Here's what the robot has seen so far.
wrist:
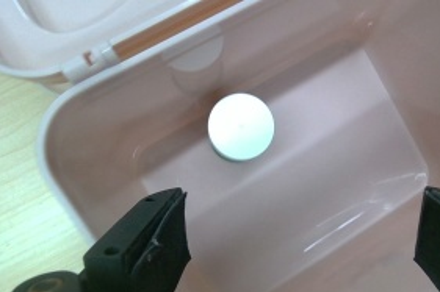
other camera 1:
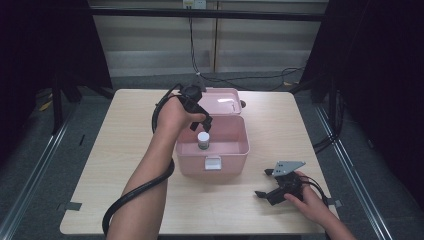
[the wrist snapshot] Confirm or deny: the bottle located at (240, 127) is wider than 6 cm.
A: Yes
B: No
B

